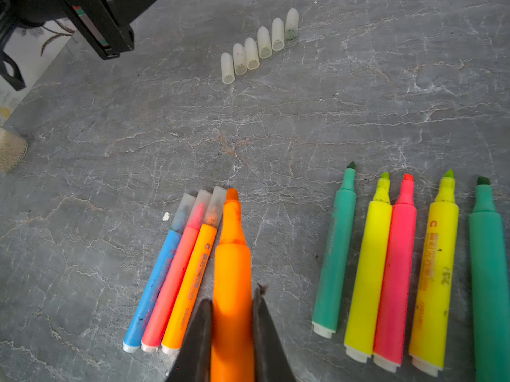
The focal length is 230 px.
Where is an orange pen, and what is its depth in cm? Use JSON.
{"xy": [233, 349], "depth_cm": 7.3}
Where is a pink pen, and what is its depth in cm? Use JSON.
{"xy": [391, 318], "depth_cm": 14.2}
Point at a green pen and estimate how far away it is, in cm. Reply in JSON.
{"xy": [335, 259], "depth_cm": 16.5}
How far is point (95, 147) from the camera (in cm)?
32.7
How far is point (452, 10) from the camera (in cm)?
22.2
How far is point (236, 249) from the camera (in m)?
0.09
